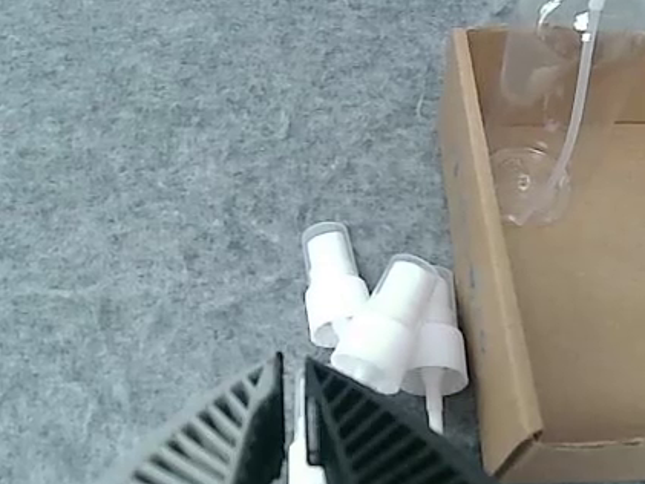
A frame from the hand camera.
depth at the point at x=492, y=213: 22cm
the point at x=347, y=464 observed depth: 10cm
camera distance difference the point at x=144, y=215 vs the point at x=176, y=466: 20cm
the point at x=526, y=134 distance from the point at x=347, y=464: 20cm
the point at x=345, y=406 depth estimate: 11cm
the point at x=526, y=134 compared to the point at x=247, y=455, nearer: the point at x=247, y=455
